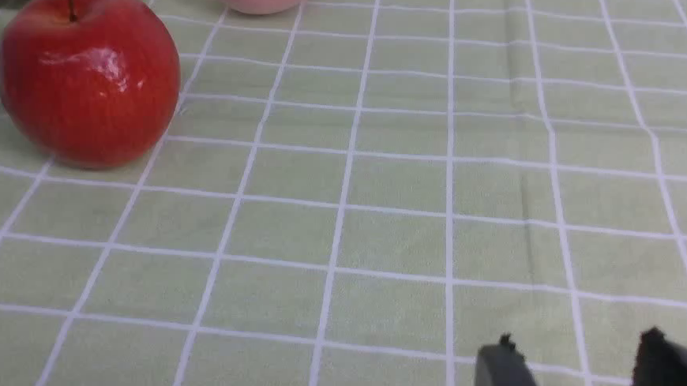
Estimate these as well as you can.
The range from the camera to the spot at (332,196) is 32.7 centimetres.
Of the two, the spot at (44,242) and the spot at (654,74), the one nearest the camera is the spot at (44,242).
Seen from the camera, of the spot at (178,155) and the spot at (463,346) the further one is the spot at (178,155).
From where the picture was taken, the spot at (605,174) is about 34.2 centimetres away.
The image puts the spot at (476,172) at a depth of 34.1 centimetres.
The spot at (476,172) and the spot at (463,346) sit about 10.2 centimetres from each other.
distance from the spot at (44,242) to the spot at (654,74) is roughly 32.7 centimetres
